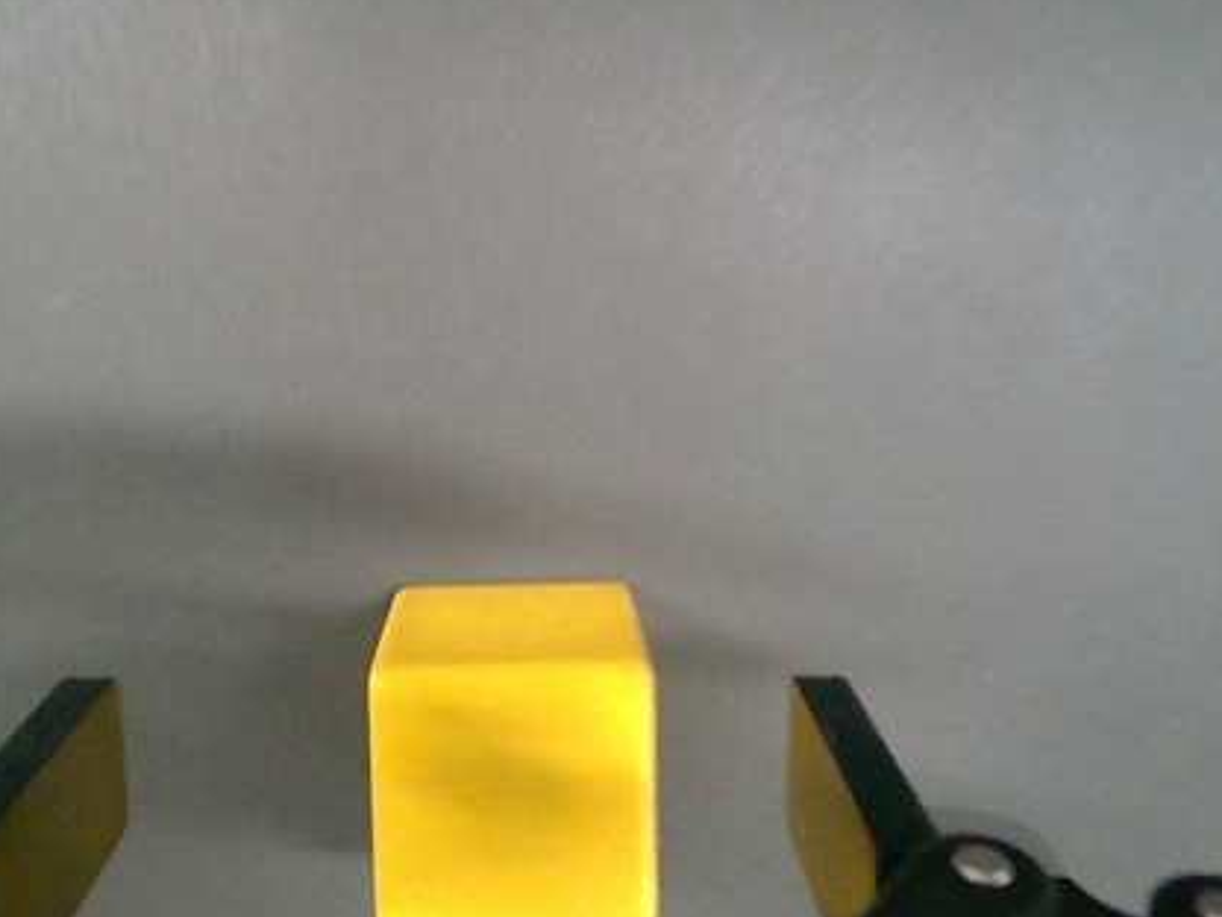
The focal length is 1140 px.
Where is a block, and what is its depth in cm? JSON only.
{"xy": [515, 762], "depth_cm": 19.6}
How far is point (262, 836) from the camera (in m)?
0.249
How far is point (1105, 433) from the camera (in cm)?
24.5
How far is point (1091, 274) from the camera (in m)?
0.244
